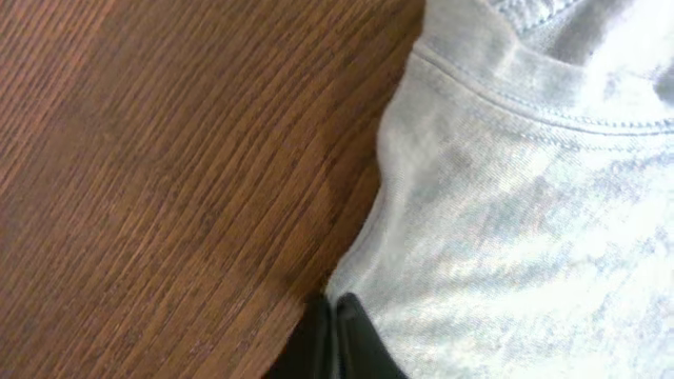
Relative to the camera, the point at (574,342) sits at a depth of 9.7 cm.
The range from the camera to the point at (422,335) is 10.1 cm.
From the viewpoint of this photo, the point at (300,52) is 9.9 cm away.
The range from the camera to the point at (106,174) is 10.8 cm.
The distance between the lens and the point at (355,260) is 9.9 cm.
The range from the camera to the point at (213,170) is 10.3 cm.
